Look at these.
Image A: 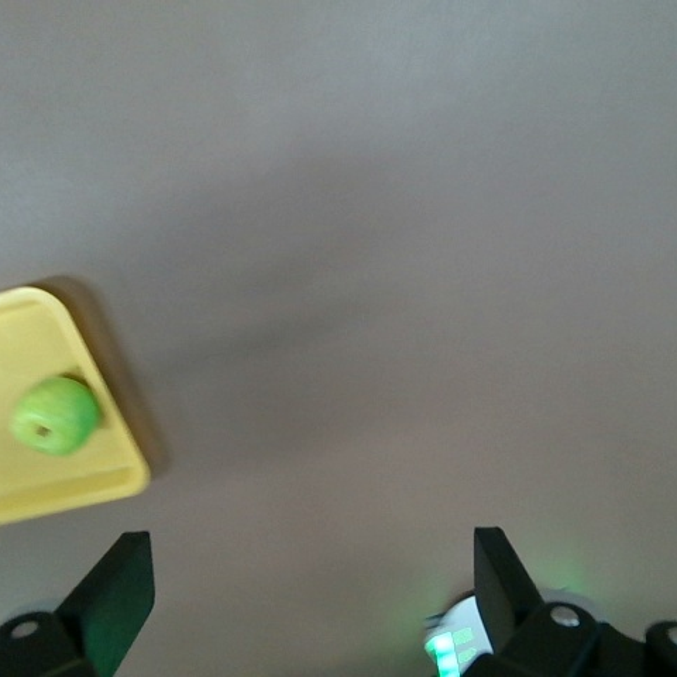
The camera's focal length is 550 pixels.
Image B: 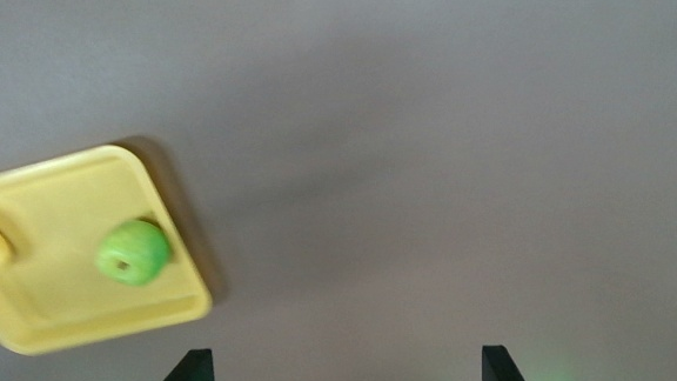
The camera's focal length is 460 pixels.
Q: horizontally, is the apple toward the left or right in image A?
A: Left
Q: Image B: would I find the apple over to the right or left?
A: Left
